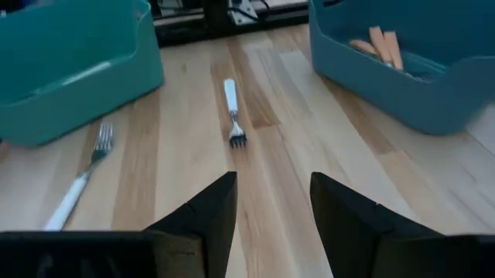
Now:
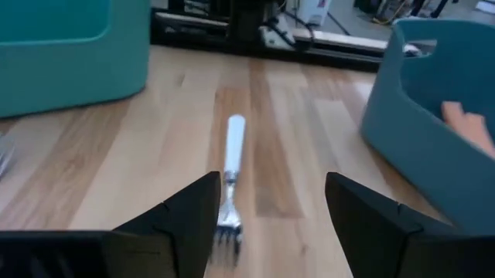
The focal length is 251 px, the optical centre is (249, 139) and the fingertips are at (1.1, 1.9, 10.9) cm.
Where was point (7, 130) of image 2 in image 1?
[99, 126]
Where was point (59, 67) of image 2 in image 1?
[117, 79]
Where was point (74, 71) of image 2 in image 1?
[125, 79]
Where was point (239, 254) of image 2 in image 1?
[248, 147]
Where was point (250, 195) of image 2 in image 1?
[248, 120]
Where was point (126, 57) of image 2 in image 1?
[150, 62]
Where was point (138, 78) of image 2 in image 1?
[160, 73]
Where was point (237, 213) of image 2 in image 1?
[242, 129]
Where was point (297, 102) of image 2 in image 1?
[267, 59]
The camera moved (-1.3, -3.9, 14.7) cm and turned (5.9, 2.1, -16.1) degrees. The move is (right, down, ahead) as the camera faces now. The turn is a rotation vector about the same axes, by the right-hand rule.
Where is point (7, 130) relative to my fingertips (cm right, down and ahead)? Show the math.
Same point in image 1: (99, 126)
Lens distortion: small
With the camera's turn undone = (99, 126) rotated by (-5.9, -2.1, 16.1) degrees = (94, 109)
Shift in x = 94 - 7 = 87 px
Pixels from centre = 94 - 249 = -155 px
Depth = (focal length * move right - pixels from centre * move ahead) / shift = (251 * (-1.3) - (-155) * 14.7) / 87 = (-326.3 - (-2278.5)) / 87 = 1952.2 / 87 = 22.4 cm
Right of the camera ≈ -21.9 cm
Down from the camera ≈ -0.8 cm
Offset = (right, down, depth) - fingertips = (-21.9, -0.8, 22.4) - (1.1, 1.9, 10.9) = (-23.0, -2.7, 11.5) cm
Would the fingertips close on that exact spot? no
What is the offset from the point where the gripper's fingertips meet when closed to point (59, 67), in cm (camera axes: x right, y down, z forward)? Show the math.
Same point in image 1: (117, 79)
Lens distortion: small
With the camera's turn undone = (117, 79) rotated by (-5.9, -2.1, 16.1) degrees = (127, 70)
Shift in x = 127 - 59 = 68 px
Pixels from centre = 127 - 249 = -122 px
Depth = (focal length * move right - pixels from centre * move ahead) / shift = (251 * (-1.3) - (-122) * 14.7) / 68 = (-326.3 - (-1793.4)) / 68 = 1467.1 / 68 = 21.6 cm
Right of the camera ≈ -16.7 cm
Down from the camera ≈ -6.3 cm
Offset = (right, down, depth) - fingertips = (-16.7, -6.3, 21.6) - (1.1, 1.9, 10.9) = (-17.8, -8.2, 10.7) cm
Would the fingertips close on that exact spot? no
